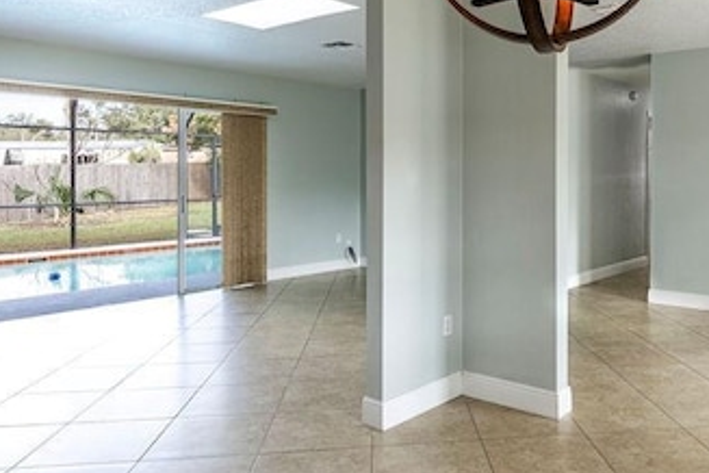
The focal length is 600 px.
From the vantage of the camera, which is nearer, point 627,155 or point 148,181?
point 627,155

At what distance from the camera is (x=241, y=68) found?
7169 millimetres

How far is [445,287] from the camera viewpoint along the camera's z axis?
3.46 metres

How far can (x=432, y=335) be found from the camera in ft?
11.2

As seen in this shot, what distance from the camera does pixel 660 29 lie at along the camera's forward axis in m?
4.53

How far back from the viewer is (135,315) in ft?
20.6

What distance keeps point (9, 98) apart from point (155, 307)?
235 cm

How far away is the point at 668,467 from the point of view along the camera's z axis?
260cm

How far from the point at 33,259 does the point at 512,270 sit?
8.32 metres

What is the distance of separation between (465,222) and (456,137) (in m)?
0.51

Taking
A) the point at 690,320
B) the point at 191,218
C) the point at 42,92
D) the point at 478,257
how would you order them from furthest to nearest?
the point at 191,218, the point at 42,92, the point at 690,320, the point at 478,257

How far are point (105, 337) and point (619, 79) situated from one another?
20.7ft

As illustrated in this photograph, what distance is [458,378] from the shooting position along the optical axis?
141 inches

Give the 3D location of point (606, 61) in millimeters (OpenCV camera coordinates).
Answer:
(2744, -1905, 6006)

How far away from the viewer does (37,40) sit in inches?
234

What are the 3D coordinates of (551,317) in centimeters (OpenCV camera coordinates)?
(109, 44, 316)

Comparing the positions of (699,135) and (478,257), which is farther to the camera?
(699,135)

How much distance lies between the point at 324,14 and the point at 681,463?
383 cm

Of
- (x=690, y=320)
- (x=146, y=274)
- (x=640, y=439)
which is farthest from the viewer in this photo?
(x=146, y=274)

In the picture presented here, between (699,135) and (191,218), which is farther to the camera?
(191,218)

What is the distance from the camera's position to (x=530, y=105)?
3161mm

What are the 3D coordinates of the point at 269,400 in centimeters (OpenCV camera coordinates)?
(-45, 96, 381)

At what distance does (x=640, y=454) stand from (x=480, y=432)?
2.62 ft
